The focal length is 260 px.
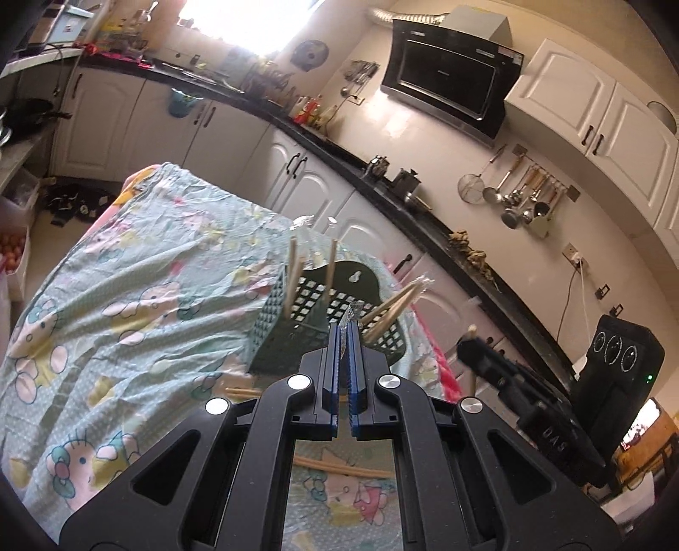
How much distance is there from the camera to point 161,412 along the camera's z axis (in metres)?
0.18

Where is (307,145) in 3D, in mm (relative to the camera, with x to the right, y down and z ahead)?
(-156, -604, 1165)

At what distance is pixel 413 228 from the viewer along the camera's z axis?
85.7cm

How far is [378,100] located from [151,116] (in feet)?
4.84

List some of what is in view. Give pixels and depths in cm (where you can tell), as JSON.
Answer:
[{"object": "cartoon-print cloth", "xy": [140, 297], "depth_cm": 25.9}, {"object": "dark green perforated utensil basket", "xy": [340, 314], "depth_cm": 35.8}, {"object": "black counter", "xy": [382, 194]}]

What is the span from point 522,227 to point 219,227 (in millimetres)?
1309

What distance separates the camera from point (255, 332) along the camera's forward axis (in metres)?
0.32

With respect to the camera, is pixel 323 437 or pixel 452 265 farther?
pixel 452 265

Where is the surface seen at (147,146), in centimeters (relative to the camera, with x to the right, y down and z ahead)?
(-100.5, -65.0, 98.2)

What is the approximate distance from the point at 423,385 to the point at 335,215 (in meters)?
0.79

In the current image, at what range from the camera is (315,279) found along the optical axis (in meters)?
0.32

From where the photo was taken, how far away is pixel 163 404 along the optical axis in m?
0.19

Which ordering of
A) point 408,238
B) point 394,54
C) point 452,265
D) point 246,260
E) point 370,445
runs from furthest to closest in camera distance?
1. point 394,54
2. point 408,238
3. point 452,265
4. point 246,260
5. point 370,445

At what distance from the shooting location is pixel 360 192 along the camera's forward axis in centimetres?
100.3

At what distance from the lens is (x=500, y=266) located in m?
1.15

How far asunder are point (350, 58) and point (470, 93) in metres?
1.26

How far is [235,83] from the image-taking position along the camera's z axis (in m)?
1.42
